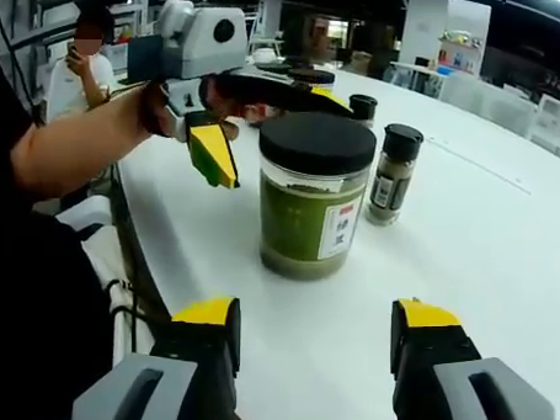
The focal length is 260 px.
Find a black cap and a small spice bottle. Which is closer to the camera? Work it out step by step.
Black cap: pixel (321, 144), depth ≈ 16.2 cm
Small spice bottle: pixel (403, 141), depth ≈ 23.3 cm
Compare the depths: 16.2 < 23.3
Closer to the camera: black cap
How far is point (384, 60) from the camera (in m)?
4.899
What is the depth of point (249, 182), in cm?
33.3
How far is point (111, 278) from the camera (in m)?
0.218
